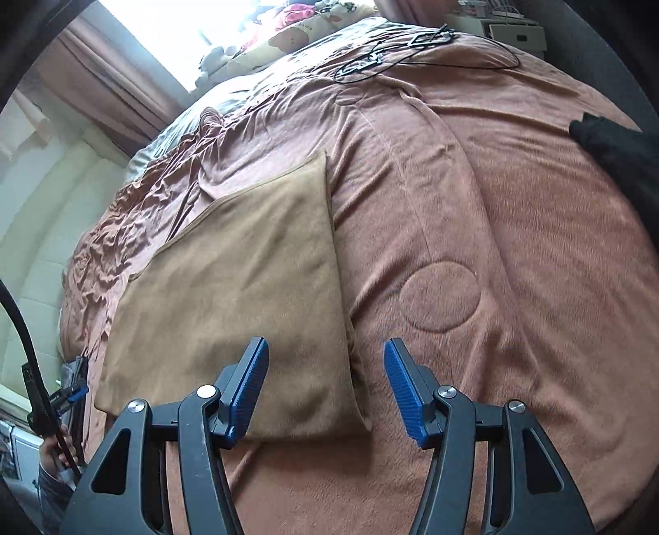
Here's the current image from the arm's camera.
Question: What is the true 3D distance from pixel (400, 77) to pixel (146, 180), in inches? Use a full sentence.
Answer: Pixel (400, 77) and pixel (146, 180) are 34.5in apart.

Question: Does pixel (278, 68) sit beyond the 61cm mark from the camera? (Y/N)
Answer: Y.

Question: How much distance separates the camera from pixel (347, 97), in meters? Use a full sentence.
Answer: From the viewpoint of this photo, pixel (347, 97) is 0.388m away.

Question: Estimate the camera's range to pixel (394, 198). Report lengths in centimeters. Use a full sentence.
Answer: The depth of pixel (394, 198) is 23.1cm.

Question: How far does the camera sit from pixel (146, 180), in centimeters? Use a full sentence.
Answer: The range from the camera to pixel (146, 180) is 73.8cm.

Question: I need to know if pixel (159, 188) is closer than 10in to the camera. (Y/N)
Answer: N.

